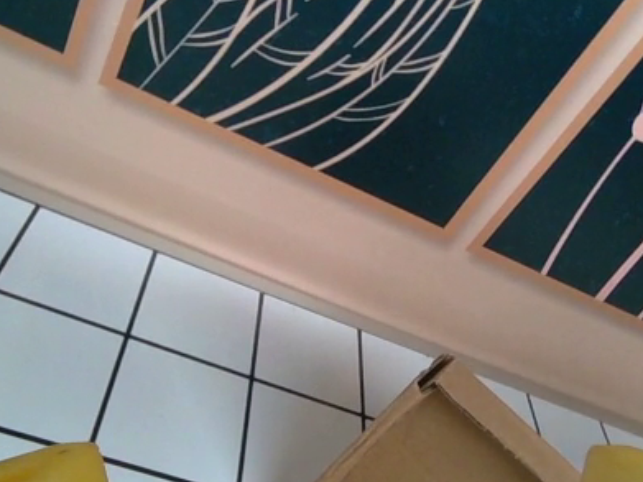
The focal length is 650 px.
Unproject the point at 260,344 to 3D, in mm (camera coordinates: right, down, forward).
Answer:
(-50, 85, 537)

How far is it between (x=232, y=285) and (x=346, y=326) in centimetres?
11.4

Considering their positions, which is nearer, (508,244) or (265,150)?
(265,150)

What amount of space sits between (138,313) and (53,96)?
186 mm

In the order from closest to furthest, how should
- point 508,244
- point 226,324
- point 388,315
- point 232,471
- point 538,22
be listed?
point 232,471 → point 538,22 → point 226,324 → point 508,244 → point 388,315

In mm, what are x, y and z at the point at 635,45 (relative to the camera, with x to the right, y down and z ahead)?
(238, -148, 485)

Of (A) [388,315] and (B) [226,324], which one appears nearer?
(B) [226,324]

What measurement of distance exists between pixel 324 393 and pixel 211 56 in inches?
11.07

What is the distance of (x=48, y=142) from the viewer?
1.779ft

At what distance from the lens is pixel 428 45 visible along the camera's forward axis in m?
0.489

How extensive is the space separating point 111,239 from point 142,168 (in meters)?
0.066

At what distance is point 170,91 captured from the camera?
514mm

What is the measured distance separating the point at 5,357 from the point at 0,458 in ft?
0.230

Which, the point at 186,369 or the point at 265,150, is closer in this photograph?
the point at 186,369

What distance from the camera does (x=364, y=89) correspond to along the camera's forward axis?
51.1 cm

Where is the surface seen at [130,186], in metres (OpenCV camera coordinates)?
(-0.165, -0.047, 0.567)

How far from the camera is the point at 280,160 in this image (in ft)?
1.804

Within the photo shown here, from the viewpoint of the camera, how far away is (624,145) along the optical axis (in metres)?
0.537

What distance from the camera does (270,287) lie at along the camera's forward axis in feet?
1.950

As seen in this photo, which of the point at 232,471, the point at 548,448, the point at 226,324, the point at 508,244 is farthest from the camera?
the point at 508,244

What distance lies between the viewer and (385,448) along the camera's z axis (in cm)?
36.8

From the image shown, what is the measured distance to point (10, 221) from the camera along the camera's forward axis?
0.504m

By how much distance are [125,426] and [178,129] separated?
239 mm
